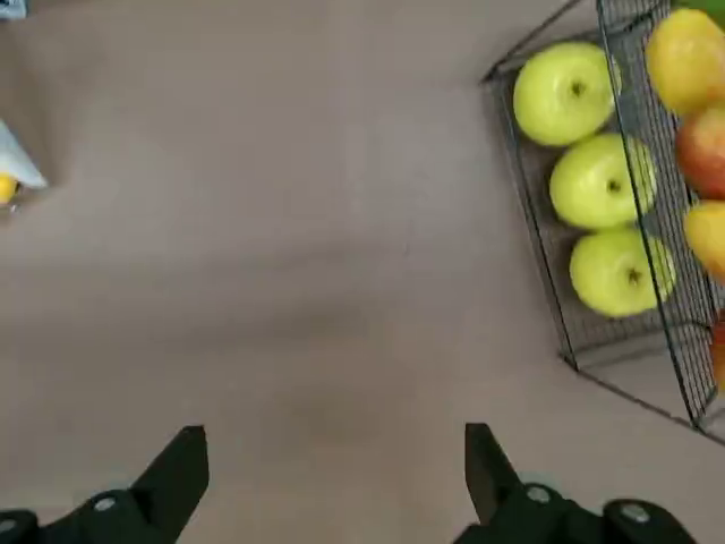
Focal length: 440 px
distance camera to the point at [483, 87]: 57.0 cm
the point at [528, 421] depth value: 63.8 cm
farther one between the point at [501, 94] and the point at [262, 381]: The point at [262, 381]
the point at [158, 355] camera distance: 67.1 cm
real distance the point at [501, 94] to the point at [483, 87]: 2.5 cm
